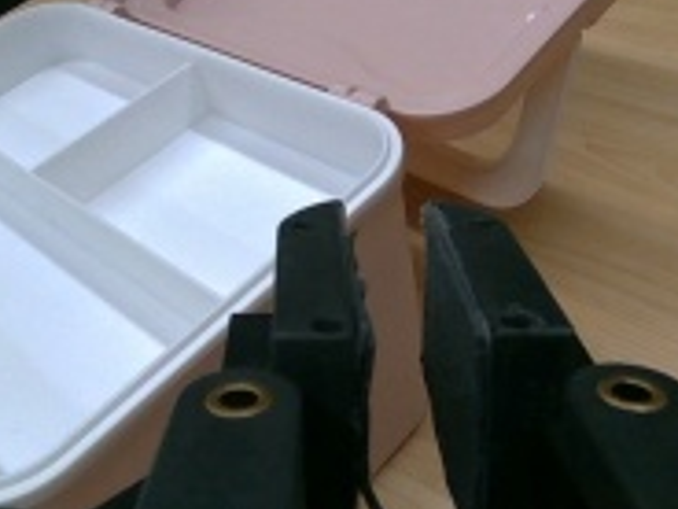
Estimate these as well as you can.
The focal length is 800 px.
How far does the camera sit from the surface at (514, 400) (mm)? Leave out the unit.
77
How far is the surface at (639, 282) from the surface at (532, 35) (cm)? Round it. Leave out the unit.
12
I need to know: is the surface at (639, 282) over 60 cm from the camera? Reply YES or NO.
NO.
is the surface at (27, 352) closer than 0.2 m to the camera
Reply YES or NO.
NO.
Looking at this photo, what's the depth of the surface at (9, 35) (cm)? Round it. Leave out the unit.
34
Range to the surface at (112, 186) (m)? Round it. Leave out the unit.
0.28
